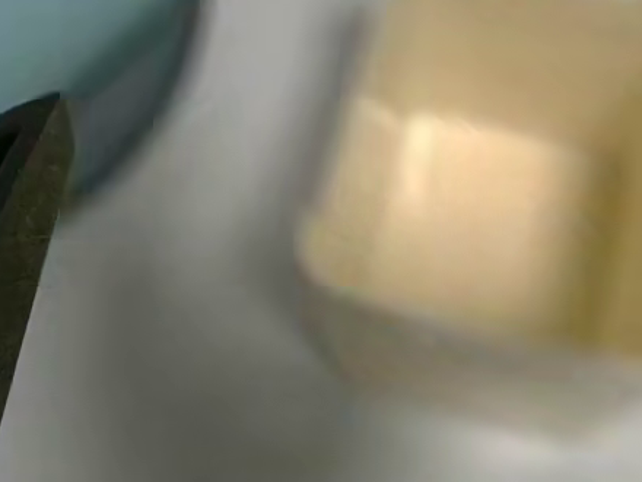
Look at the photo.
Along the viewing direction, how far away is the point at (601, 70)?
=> Roughly 31.7 cm.
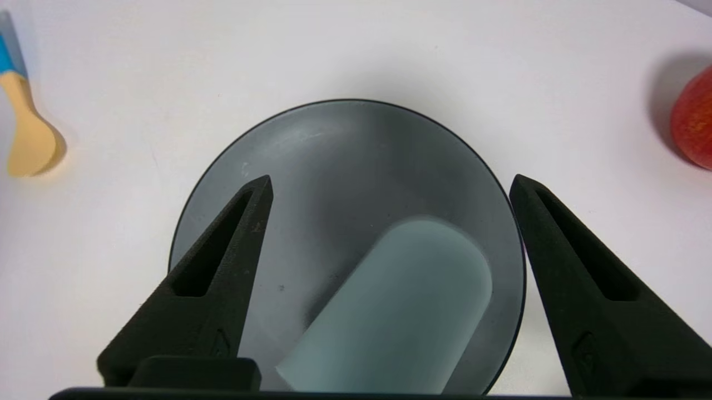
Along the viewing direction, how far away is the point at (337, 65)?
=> Roughly 30.3 cm.
